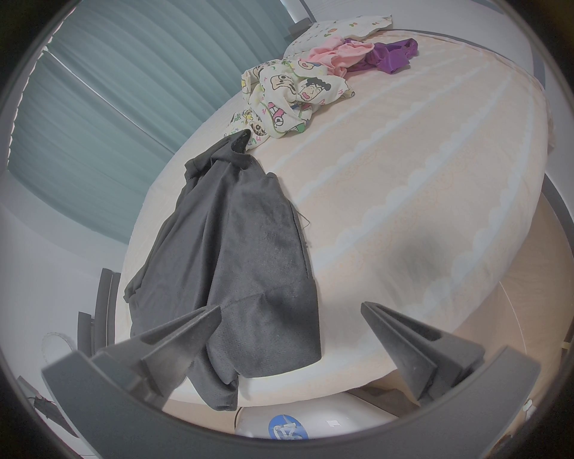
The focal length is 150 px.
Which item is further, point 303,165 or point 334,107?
point 334,107

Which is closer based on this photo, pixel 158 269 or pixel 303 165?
pixel 303 165

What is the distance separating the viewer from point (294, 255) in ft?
0.451

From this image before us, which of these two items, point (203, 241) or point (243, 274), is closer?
point (243, 274)

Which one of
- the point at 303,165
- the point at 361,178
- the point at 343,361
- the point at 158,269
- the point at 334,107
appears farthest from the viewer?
the point at 158,269

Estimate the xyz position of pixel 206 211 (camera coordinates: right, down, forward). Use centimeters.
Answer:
(-14.0, -3.3, 25.4)

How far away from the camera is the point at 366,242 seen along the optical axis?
0.117 metres

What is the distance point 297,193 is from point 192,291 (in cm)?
19.6

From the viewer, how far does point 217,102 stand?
1.099 metres

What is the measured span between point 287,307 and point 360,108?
10.95 inches

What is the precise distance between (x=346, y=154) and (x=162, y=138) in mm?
1763

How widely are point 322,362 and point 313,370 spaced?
0.011m

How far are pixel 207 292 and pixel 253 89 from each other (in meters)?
0.407

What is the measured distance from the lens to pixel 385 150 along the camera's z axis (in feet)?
0.456

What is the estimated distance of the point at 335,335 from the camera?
0.333ft

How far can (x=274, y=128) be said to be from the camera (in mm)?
226

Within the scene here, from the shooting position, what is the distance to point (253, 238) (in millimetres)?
171

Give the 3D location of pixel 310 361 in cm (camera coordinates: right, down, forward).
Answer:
(1.8, 9.7, 9.3)

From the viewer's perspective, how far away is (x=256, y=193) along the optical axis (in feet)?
0.650

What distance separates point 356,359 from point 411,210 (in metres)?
0.126

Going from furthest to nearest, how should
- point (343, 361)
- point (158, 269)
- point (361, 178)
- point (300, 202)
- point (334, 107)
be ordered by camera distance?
point (158, 269), point (334, 107), point (300, 202), point (361, 178), point (343, 361)

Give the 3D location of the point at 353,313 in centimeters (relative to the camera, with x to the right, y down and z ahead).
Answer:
(5.0, 6.3, 10.2)

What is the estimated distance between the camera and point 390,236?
10.9 centimetres
